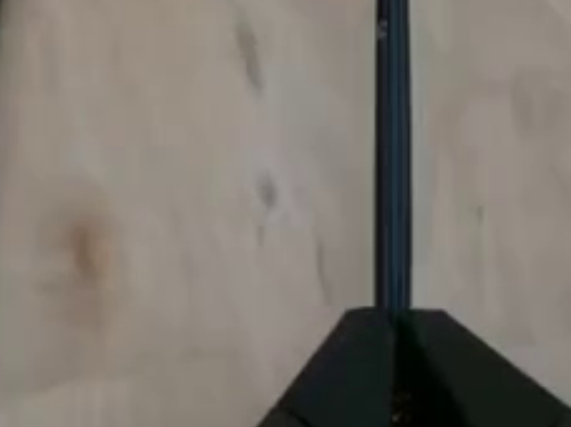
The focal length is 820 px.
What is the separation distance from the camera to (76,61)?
0.15m

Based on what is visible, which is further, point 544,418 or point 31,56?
point 31,56

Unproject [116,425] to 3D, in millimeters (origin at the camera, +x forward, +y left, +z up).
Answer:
(128, 26, -33)

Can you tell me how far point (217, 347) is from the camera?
5.21 inches

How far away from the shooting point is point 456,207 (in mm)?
140

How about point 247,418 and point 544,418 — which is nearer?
point 544,418

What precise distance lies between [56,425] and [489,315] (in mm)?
71

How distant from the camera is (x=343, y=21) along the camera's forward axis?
0.500 feet

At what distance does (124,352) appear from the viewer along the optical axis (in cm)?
13.2

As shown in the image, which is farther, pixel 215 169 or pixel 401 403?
pixel 215 169

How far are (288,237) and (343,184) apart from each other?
1.4 cm

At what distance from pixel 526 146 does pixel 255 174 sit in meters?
0.05

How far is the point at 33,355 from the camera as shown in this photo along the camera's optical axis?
0.434 ft

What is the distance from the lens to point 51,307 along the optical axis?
0.442 ft

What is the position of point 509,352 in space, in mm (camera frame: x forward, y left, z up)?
(132, -36, -23)

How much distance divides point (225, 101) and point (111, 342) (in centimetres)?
4.7

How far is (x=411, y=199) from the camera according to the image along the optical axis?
14.0cm

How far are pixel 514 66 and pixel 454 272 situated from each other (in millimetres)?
42

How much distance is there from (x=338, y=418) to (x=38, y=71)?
10.1cm

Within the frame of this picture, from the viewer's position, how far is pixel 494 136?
0.473ft

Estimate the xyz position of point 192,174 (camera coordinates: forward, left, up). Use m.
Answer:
(0.142, 0.016, 0.007)
